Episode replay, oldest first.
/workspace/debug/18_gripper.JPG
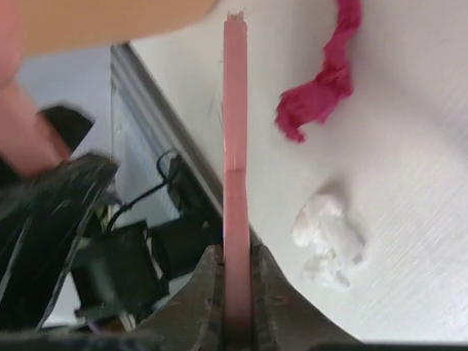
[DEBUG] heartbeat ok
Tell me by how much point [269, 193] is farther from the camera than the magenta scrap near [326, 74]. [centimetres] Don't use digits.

eleven centimetres

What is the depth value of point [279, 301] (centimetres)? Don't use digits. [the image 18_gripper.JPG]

nine centimetres

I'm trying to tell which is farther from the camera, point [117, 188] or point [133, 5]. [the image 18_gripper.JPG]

point [117, 188]

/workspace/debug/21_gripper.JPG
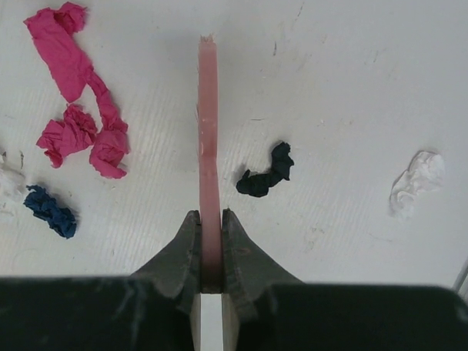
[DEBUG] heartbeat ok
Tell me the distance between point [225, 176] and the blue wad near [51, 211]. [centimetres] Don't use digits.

seventeen centimetres

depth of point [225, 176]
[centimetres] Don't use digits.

thirty-three centimetres

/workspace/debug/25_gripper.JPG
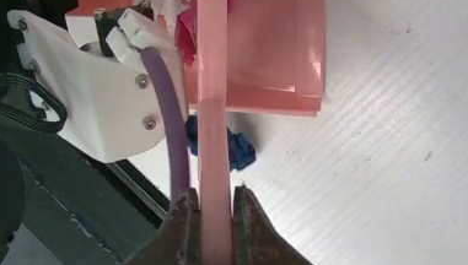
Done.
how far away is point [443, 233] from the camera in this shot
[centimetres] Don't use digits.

thirty-two centimetres

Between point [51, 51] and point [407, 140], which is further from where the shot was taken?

point [407, 140]

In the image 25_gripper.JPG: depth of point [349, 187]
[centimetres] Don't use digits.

thirty-three centimetres

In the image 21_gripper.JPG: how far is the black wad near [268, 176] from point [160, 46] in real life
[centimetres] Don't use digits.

sixteen centimetres

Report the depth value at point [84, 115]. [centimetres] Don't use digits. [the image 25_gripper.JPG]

twenty-two centimetres

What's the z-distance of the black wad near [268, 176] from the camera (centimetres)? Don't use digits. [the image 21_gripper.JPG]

thirty-three centimetres

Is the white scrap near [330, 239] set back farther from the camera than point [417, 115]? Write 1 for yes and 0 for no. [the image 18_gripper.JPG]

1

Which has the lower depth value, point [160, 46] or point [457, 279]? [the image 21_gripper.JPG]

point [160, 46]

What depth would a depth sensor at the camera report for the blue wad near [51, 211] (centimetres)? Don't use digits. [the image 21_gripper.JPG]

thirty-one centimetres

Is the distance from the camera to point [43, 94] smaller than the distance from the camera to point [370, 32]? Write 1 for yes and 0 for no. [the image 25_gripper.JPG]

1

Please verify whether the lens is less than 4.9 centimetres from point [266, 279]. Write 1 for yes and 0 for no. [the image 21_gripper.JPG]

0

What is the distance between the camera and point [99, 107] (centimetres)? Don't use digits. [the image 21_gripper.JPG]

thirty centimetres

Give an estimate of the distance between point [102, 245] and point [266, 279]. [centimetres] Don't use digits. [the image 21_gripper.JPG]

thirty centimetres

